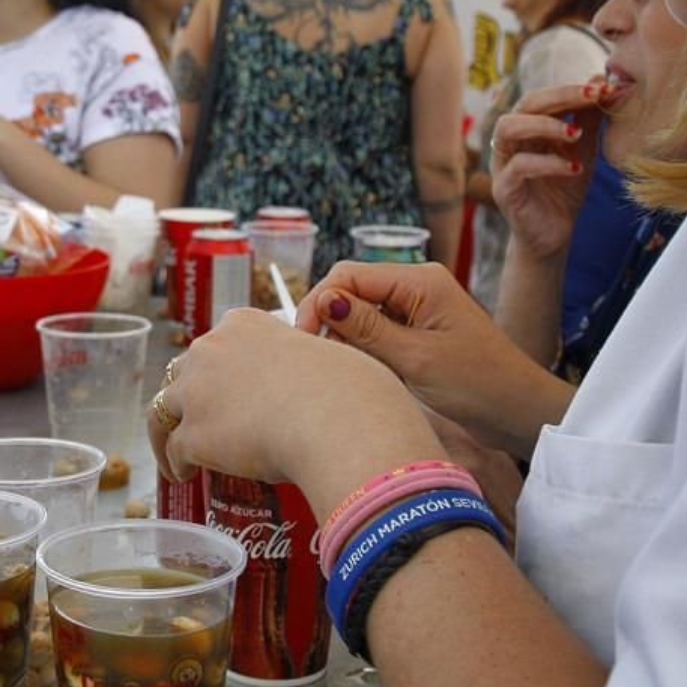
[request] Which has the larger distance to the camera, the spot at x=633, y=393 or the coca-cola can seen at x=272, y=582? Tell me briefly.
[reply] The coca-cola can seen at x=272, y=582 lies farther out.
[request] Which has the larger distance to the camera, the spot at x=265, y=573 or the spot at x=376, y=519? Tell me briefly.
[reply] The spot at x=265, y=573 lies farther out.
[request] dist the coca-cola can seen at x=272, y=582 to the blue wristband seen at x=396, y=532? Tell me briefly.
[reply] About 0.143 metres apart.
[request] Depth to the blue wristband seen at x=396, y=532, please. Tell me briefly.
[reply] Maybe 0.739 metres.
[request] What's the camera's distance to the spot at x=268, y=354? Tell me briefly.
[reply] Roughly 0.826 metres from the viewpoint.
